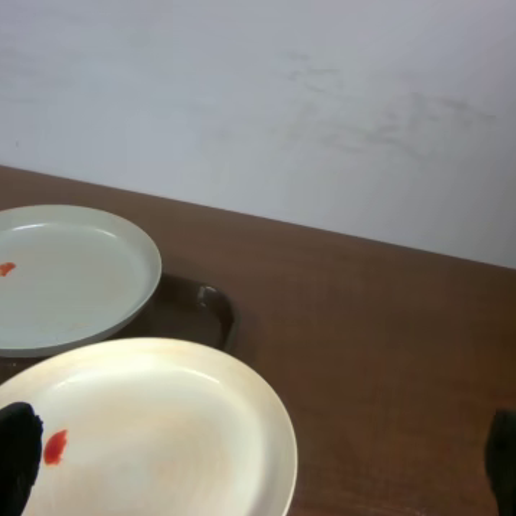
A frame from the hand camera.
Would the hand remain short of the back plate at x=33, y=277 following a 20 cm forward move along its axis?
Yes.
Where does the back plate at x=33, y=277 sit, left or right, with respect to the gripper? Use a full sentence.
Horizontally, the back plate at x=33, y=277 is offset from the gripper to the left.
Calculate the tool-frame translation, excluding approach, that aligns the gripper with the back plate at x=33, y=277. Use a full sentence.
It's 19.8 cm left and 11.1 cm down in the gripper's frame.
